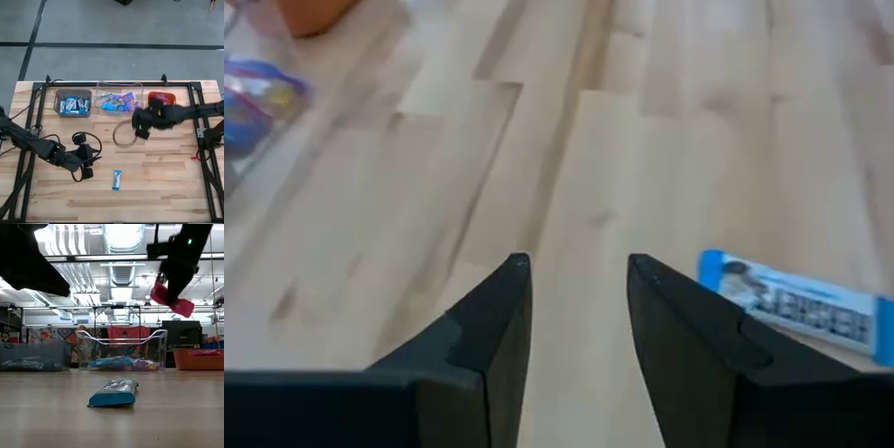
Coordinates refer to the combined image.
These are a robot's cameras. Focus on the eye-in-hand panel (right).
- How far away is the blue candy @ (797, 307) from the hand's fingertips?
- About 163 mm straight-line.
